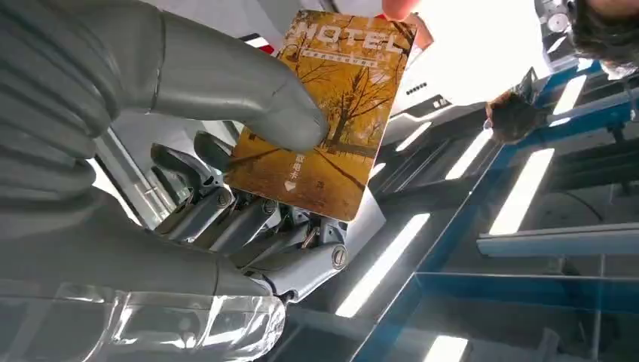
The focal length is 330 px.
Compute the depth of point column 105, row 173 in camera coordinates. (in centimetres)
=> 250.7 centimetres
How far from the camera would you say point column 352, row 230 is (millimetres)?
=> 3236 millimetres
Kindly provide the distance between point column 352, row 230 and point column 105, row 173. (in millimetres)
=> 2179 millimetres
